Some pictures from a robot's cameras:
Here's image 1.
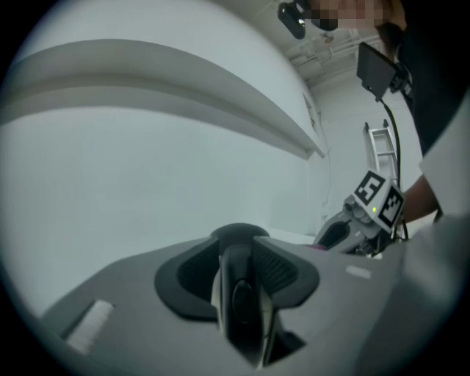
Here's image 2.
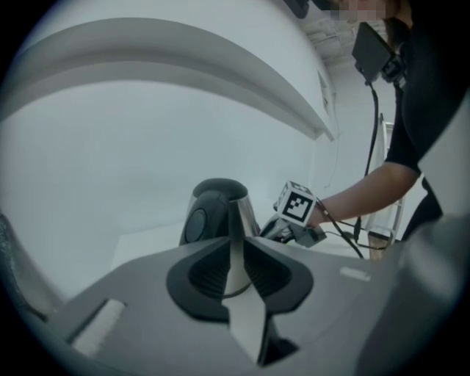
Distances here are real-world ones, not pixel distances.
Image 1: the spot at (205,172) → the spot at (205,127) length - 6.9 inches
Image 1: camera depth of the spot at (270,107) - 18.3 inches
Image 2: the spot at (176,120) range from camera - 12.9 inches
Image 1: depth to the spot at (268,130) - 25.6 inches
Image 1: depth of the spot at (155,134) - 11.1 inches
